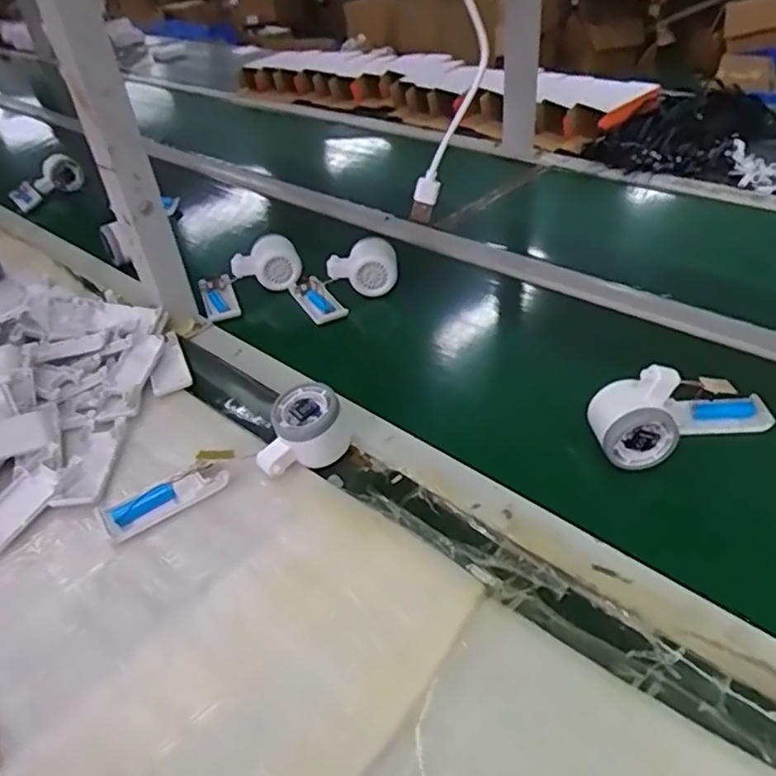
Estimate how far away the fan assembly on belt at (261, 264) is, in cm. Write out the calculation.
Endpoints: (203, 303), (296, 251)
Real size ≈ 13.4 cm
Apparent size = sqrt((296 - 203)^2 + (303 - 251)^2) = 107 px
Focal length ≈ 640 px
Depth = focal length * real size / apparent size = 640 * 13.4 / 107 = 80.1 cm
